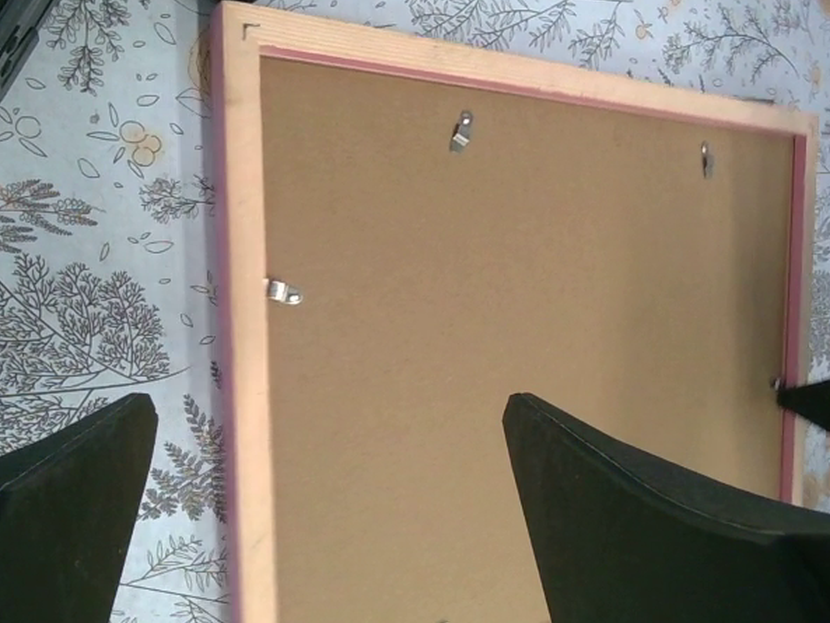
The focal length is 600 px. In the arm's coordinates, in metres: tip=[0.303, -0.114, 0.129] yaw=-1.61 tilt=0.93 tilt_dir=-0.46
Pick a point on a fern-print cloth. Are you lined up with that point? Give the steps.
Fern-print cloth: pixel (31, 310)
Going straight down, the gripper lands at: (202, 355)
Offset right in the image ~ -0.065 m
Offset up in the image ~ 0.020 m
Image right, in the arm's axes = (cos(yaw), sin(yaw)) = (cos(-1.61), sin(-1.61)) = (-0.039, -0.999)
Image up, in the arm's axes = (-sin(yaw), cos(yaw)) = (0.999, -0.039)
Move = offset right * image right + offset up * image up = -0.065 * (-0.039, -0.999) + 0.020 * (0.999, -0.039) = (0.023, 0.064) m
Goal = tip + move = (0.303, -0.114) + (0.023, 0.064) = (0.326, -0.050) m
Distance to move = sqrt(0.023**2 + 0.064**2) = 0.068 m
Lined up (within 0.02 m)? 0.068 >= 0.02, so no
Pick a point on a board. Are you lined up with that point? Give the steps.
Board: pixel (571, 269)
Going straight down, the gripper lands at: (202, 355)
Offset right in the image ~ 0.208 m
Offset up in the image ~ 0.040 m
Image right, in the arm's axes = (cos(yaw), sin(yaw)) = (cos(-1.61), sin(-1.61)) = (-0.039, -0.999)
Image up, in the arm's axes = (-sin(yaw), cos(yaw)) = (0.999, -0.039)
Move = offset right * image right + offset up * image up = 0.208 * (-0.039, -0.999) + 0.040 * (0.999, -0.039) = (0.032, -0.209) m
Goal = tip + move = (0.303, -0.114) + (0.032, -0.209) = (0.335, -0.323) m
Distance to move = sqrt(0.032**2 + (-0.209)**2) = 0.211 m
Lined up (within 0.02 m)? 0.211 >= 0.02, so no
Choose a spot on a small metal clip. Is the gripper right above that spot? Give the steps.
Small metal clip: pixel (459, 139)
Going straight down, the gripper lands at: (202, 355)
Offset right in the image ~ 0.126 m
Offset up in the image ~ 0.103 m
Image right, in the arm's axes = (cos(yaw), sin(yaw)) = (cos(-1.61), sin(-1.61)) = (-0.039, -0.999)
Image up, in the arm's axes = (-sin(yaw), cos(yaw)) = (0.999, -0.039)
Move = offset right * image right + offset up * image up = 0.126 * (-0.039, -0.999) + 0.103 * (0.999, -0.039) = (0.098, -0.130) m
Goal = tip + move = (0.303, -0.114) + (0.098, -0.130) = (0.401, -0.244) m
Distance to move = sqrt(0.098**2 + (-0.130)**2) = 0.163 m
Lined up (within 0.02 m)? 0.163 >= 0.02, so no
